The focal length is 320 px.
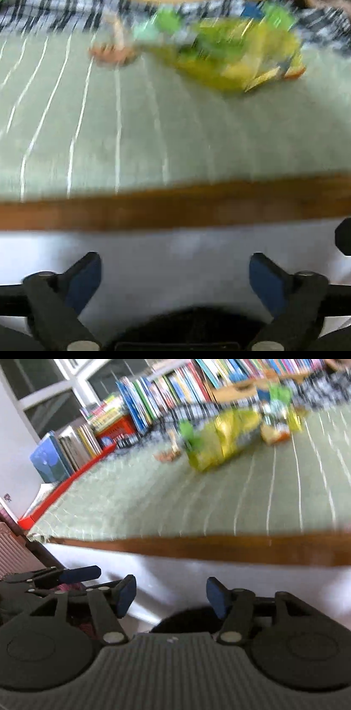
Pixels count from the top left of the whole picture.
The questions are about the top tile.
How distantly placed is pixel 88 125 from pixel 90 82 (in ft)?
0.284

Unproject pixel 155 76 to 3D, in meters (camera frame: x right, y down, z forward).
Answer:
(-0.021, -0.103, 0.318)

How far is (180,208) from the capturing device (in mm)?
232

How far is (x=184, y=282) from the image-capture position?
35.0 cm

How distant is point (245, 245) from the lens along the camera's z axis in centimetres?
32.6

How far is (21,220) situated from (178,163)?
4.85 inches

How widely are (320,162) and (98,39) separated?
0.326 meters

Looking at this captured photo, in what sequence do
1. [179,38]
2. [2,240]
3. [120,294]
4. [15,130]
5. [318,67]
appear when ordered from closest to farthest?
[15,130] < [2,240] < [179,38] < [120,294] < [318,67]

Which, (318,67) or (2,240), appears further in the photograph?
(318,67)

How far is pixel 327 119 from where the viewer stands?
0.288 meters

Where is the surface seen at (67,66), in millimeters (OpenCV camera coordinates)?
(-119, -121, 321)

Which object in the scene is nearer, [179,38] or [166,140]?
[166,140]

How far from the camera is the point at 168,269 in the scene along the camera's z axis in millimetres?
329

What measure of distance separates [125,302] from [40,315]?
0.315 meters

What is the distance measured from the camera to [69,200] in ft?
0.627

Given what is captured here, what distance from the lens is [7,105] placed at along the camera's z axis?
0.243m

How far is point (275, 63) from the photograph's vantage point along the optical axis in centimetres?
30.6
